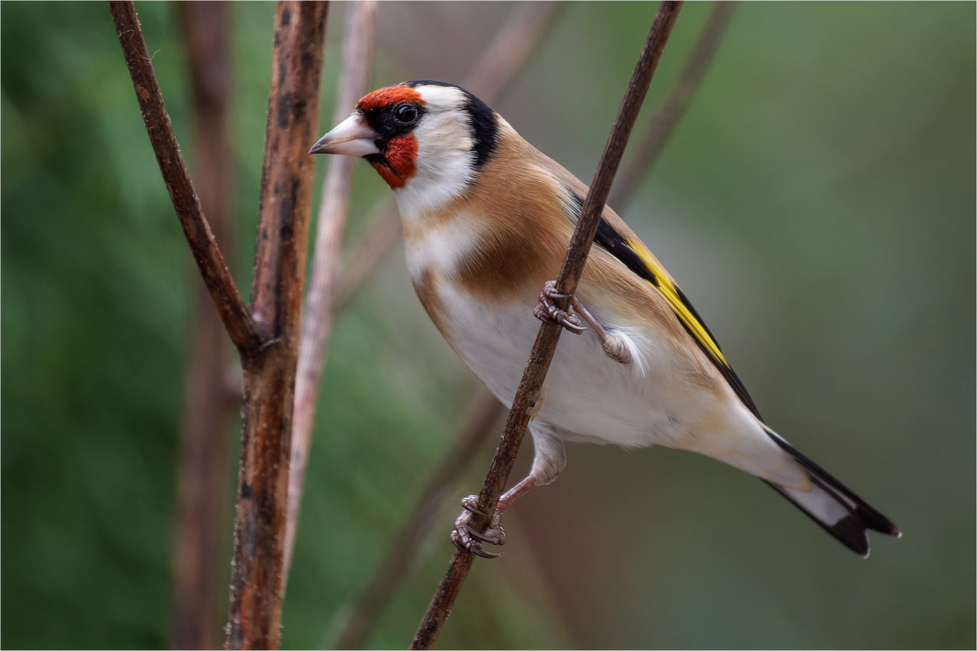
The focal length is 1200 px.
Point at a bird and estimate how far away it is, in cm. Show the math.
Position in the image: (613, 310)
Edges: (359, 110), (866, 553)
Size in the image = √((866 − 359)² + (553 − 110)²) = 673 px
Physical size ≈ 11.8 cm
Depth = focal length × physical size / size in the image = 1200 × 11.8 / 673 = 21.0 cm
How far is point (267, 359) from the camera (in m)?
0.182
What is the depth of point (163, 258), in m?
0.285
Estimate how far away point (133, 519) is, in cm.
28.2
